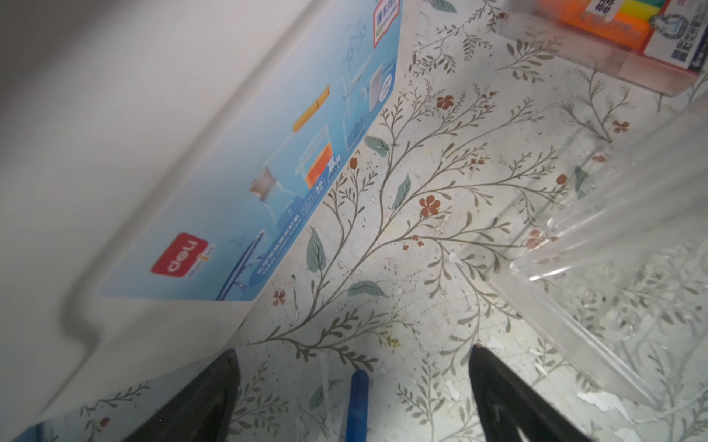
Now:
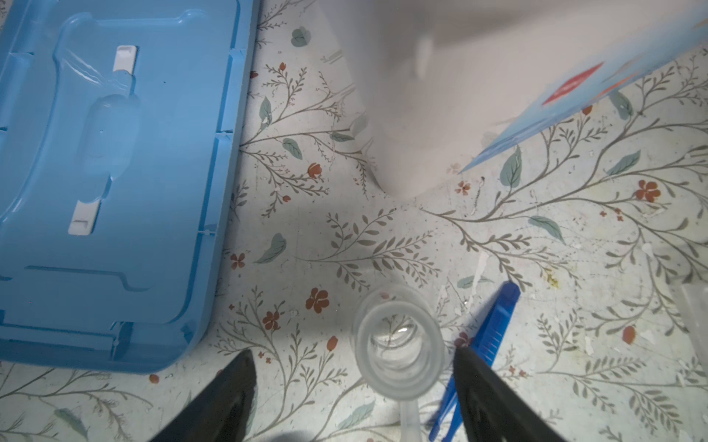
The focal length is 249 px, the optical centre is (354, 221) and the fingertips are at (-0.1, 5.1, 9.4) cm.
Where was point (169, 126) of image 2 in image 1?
out of view
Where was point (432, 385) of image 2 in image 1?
out of view
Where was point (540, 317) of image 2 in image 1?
[398, 389]
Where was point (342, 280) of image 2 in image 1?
out of view
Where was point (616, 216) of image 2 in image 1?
[417, 243]
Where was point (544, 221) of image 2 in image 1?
[362, 286]
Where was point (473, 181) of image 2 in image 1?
[286, 285]
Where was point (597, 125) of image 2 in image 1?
[366, 172]
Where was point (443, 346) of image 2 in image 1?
out of view
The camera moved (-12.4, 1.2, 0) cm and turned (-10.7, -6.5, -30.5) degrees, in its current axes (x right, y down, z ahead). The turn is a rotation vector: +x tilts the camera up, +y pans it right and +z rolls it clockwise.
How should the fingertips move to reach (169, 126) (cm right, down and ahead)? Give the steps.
In image 1: out of view, so can't triangulate
Depth by eye ≈ 21.2 cm
Right of the camera ≈ -15.8 cm
Down from the camera ≈ -7.6 cm
From the fingertips = (right, down, depth) - fingertips = (-15.8, -7.6, 21.2) - (-0.1, 5.1, 9.4) = (-15.7, -12.7, 11.8) cm
Would the fingertips close on that exact spot? no
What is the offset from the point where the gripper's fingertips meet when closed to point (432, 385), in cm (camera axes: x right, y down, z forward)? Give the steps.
In image 1: out of view, so can't triangulate
Depth by eye ≈ 9.6 cm
Right of the camera ≈ 3.0 cm
Down from the camera ≈ 5.9 cm
From the fingertips = (right, down, depth) - fingertips = (3.0, 5.9, 9.6) - (-0.1, 5.1, 9.4) = (3.1, 0.8, 0.2) cm
Would the fingertips close on that exact spot? maybe
